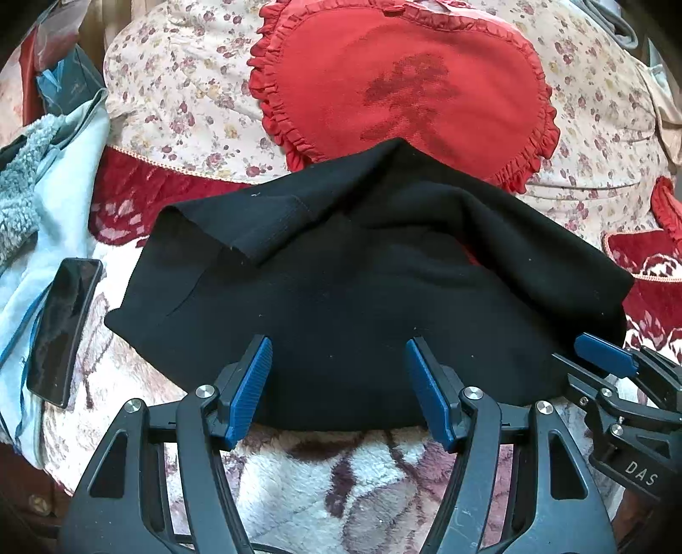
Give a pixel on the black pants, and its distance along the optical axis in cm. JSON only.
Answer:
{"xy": [362, 290], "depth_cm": 17.1}

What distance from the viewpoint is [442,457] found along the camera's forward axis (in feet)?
0.403

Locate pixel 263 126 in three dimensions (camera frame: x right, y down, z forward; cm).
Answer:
(-11.1, -22.8, 33.2)

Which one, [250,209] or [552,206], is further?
[552,206]

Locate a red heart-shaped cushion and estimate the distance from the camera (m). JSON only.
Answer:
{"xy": [405, 81], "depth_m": 0.215}

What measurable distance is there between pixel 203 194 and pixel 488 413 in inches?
13.00

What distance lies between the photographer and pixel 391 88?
223 mm

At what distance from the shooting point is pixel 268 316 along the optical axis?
0.144 m

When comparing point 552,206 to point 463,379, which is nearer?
point 463,379

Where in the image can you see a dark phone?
[64,333]

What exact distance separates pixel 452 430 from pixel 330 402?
0.252 feet

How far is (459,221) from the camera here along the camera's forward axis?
20.2 centimetres

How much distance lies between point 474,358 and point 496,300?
0.180ft

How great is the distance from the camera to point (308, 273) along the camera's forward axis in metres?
0.161

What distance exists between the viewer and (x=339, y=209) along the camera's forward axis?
0.625ft

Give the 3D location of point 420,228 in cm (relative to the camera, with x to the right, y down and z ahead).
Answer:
(7.0, -4.4, 21.5)

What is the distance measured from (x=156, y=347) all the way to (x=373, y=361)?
0.445 ft

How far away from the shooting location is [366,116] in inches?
9.80

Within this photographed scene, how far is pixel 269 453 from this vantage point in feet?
0.398

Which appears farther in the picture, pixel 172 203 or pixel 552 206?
pixel 552 206
